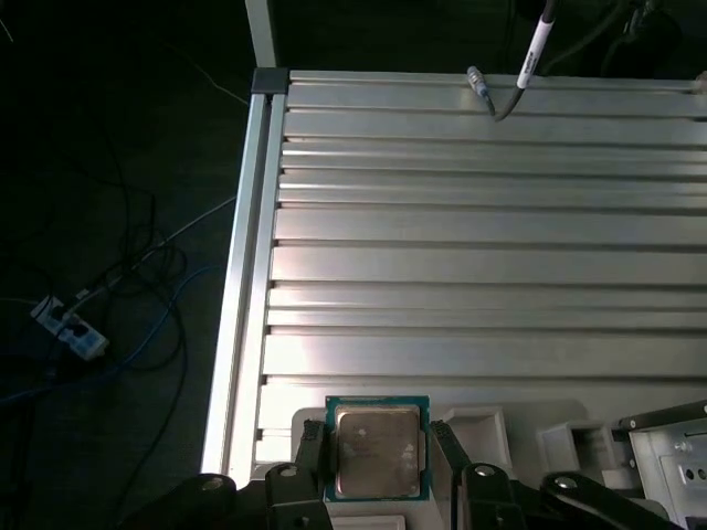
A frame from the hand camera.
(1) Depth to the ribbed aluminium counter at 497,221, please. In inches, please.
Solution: 15.7
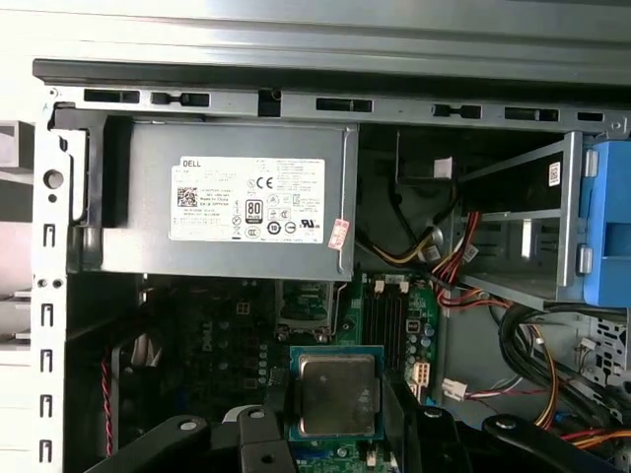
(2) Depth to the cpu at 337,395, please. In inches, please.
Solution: 6.0
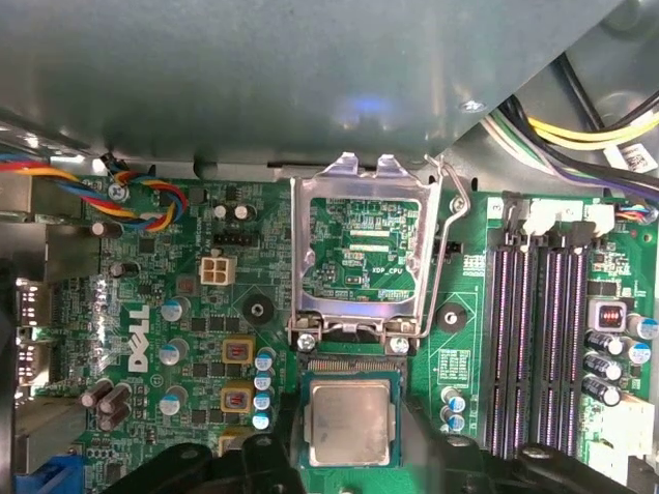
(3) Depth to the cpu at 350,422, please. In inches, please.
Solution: 6.0
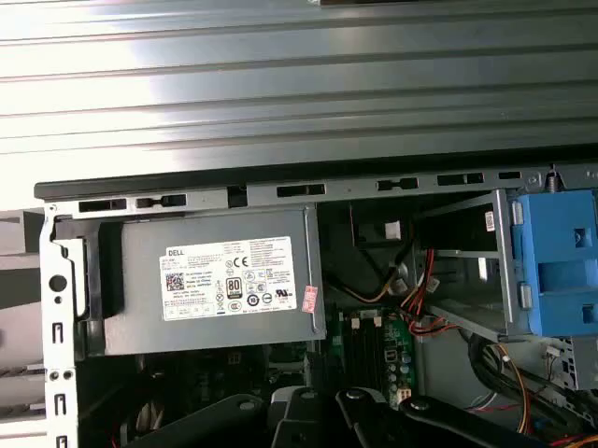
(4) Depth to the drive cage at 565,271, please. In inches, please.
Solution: 8.3
